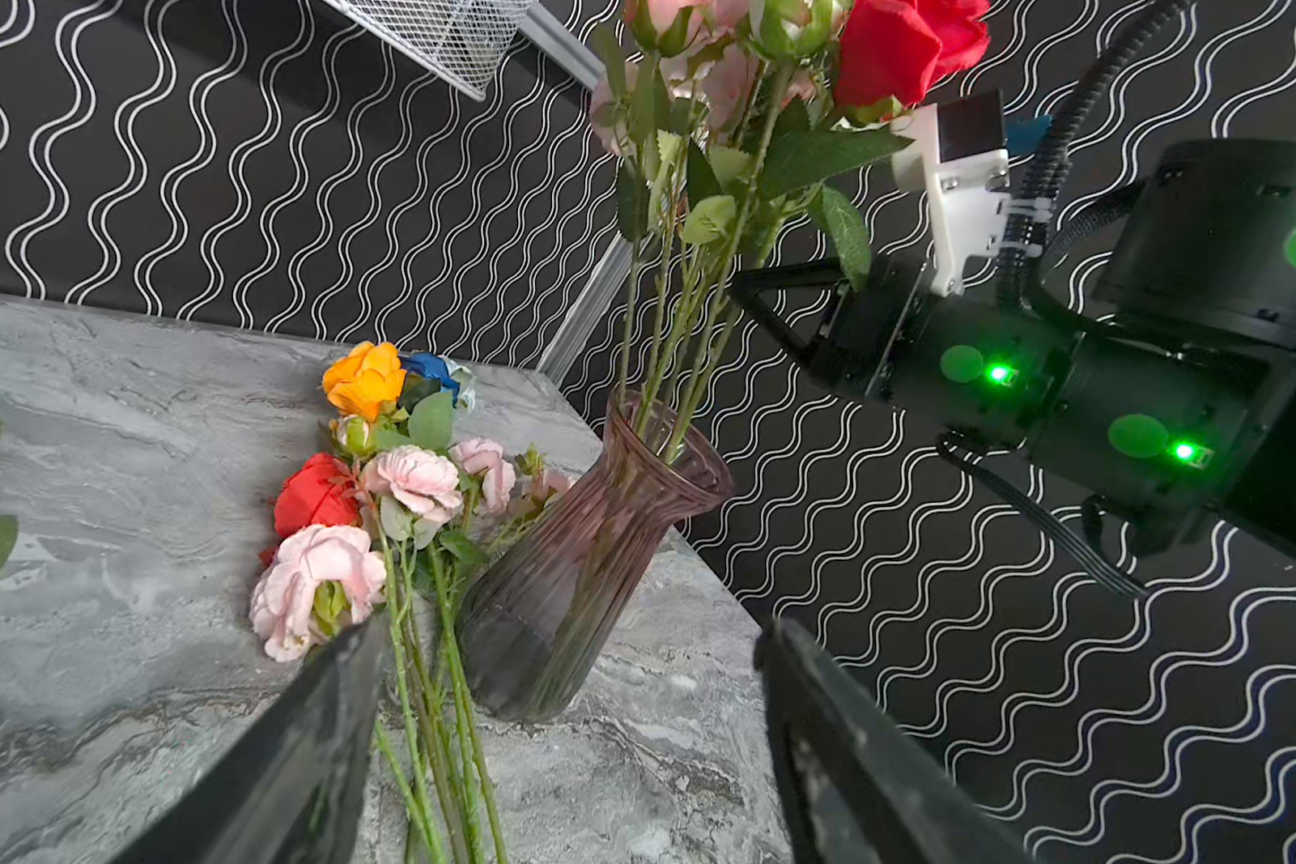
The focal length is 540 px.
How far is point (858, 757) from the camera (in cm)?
6.4
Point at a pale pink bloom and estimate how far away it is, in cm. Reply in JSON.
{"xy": [411, 474], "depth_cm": 36.8}
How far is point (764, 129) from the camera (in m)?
0.27
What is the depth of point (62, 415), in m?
0.36
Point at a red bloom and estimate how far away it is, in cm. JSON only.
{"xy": [913, 36], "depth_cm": 21.9}
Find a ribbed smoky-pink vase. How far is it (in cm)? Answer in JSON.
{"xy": [546, 602], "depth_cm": 35.5}
